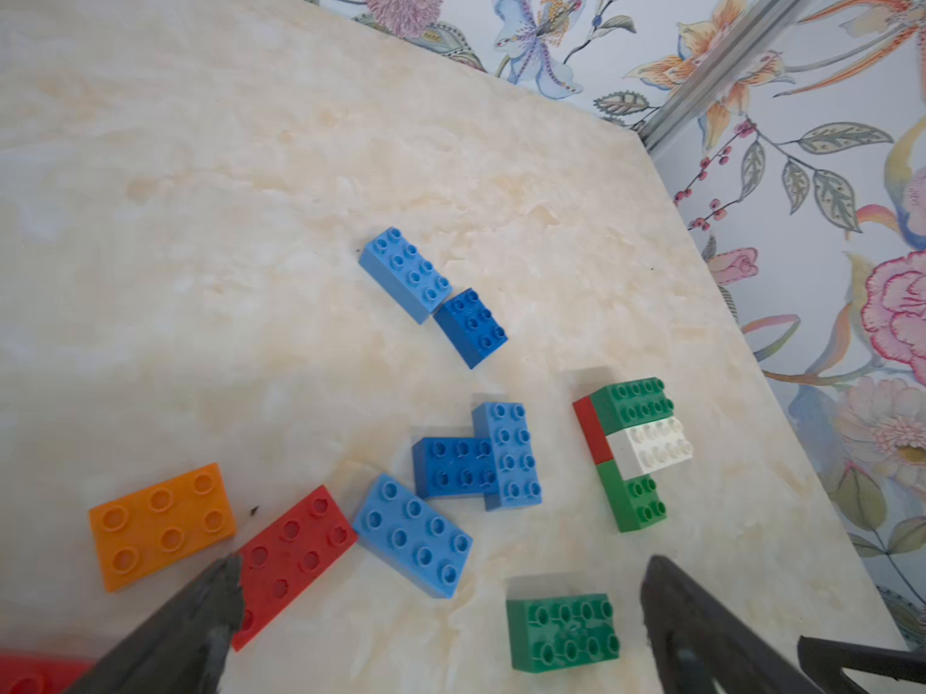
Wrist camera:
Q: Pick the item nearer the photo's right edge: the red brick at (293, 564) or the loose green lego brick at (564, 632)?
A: the loose green lego brick
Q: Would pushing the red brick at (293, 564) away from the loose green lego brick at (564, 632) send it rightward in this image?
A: no
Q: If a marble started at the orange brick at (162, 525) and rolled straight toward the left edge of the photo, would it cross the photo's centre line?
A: no
